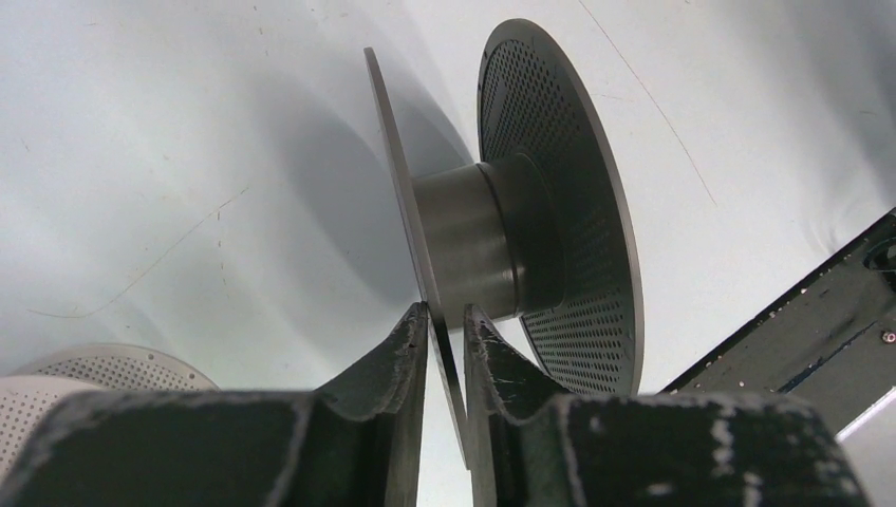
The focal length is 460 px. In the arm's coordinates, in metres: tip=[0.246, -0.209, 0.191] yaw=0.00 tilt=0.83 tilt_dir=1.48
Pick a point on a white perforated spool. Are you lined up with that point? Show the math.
White perforated spool: at (32, 393)
Where the gripper would land if it went straight down: (437, 296)
Error right in the image ≈ -0.214 m
Error up in the image ≈ -0.061 m
Image right, in the arm's axes = (cos(yaw), sin(yaw)) = (cos(0.00), sin(0.00)) = (1.000, 0.000)
Image up, in the arm's axes = (-sin(yaw), cos(yaw)) = (0.000, 1.000)
Move = error right · image right + error up · image up = -0.214 · (1.000, 0.000) + (-0.061) · (0.000, 1.000) = (-0.214, -0.061) m
Goal = tip + move = (0.246, -0.209) + (-0.214, -0.061) = (0.032, -0.270) m
Distance to move = √((-0.214)² + (-0.061)²) = 0.223 m
Lined up (within 0.02 m)? 0.223 ≥ 0.02, so no
